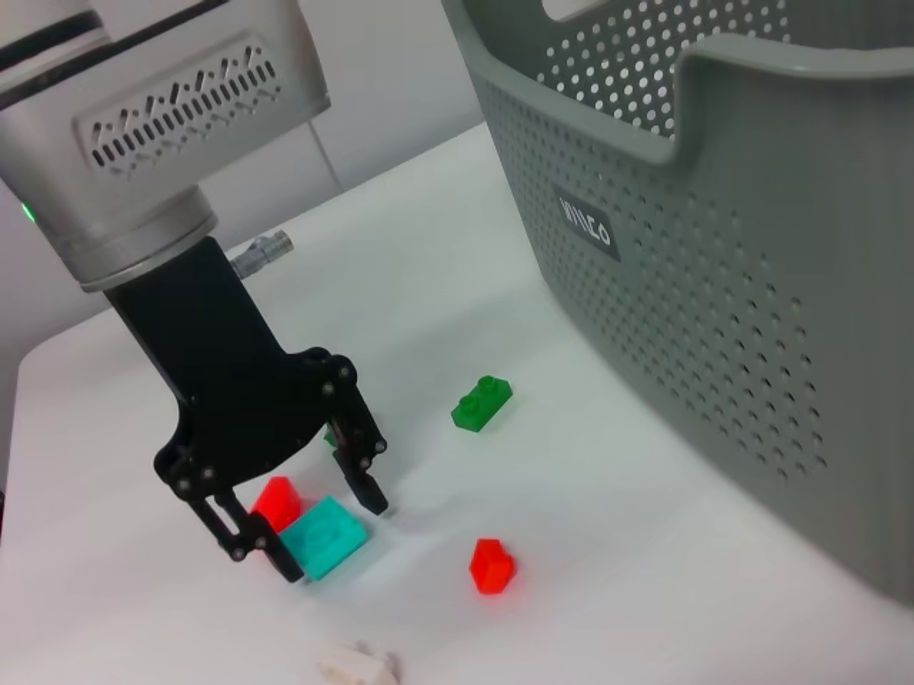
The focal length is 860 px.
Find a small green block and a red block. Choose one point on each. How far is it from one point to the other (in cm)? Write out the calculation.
Small green block: at (480, 406), depth: about 44.4 cm
Red block: at (493, 564), depth: about 35.0 cm
Gap in the image plane: about 5.7 cm
Depth gap = 44.4 - 35.0 = 9.4 cm
Distance = sqrt(gap in the image plane^2 + depth gap^2) = sqrt(5.7^2 + 9.4^2) = 11.0 cm
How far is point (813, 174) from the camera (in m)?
0.201
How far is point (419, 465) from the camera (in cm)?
43.6
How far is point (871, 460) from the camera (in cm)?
24.5
